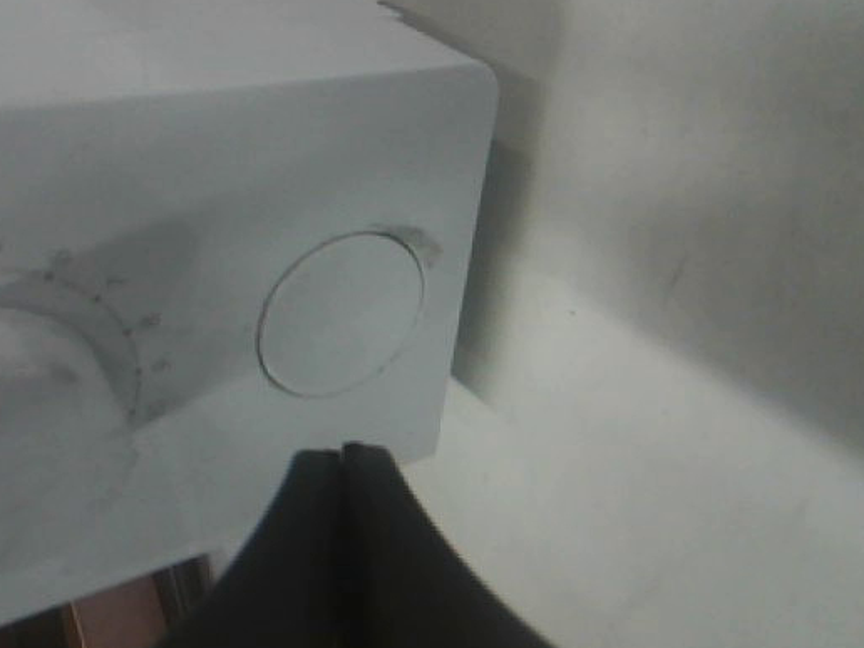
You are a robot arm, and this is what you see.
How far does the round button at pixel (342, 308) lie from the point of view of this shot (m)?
0.149 metres.
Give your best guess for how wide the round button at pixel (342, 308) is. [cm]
3.4 centimetres.
